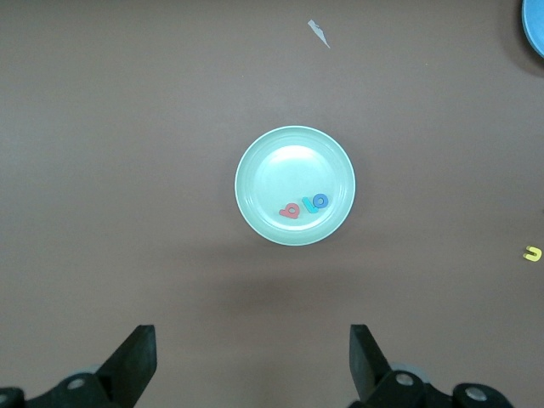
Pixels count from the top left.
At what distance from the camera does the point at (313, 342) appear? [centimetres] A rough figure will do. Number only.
60
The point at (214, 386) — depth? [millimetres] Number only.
613
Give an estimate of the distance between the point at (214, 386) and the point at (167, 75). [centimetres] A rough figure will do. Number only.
56
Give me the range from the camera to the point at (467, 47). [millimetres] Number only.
531
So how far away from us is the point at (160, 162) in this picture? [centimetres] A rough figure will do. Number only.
57
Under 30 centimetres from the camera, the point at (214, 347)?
No.
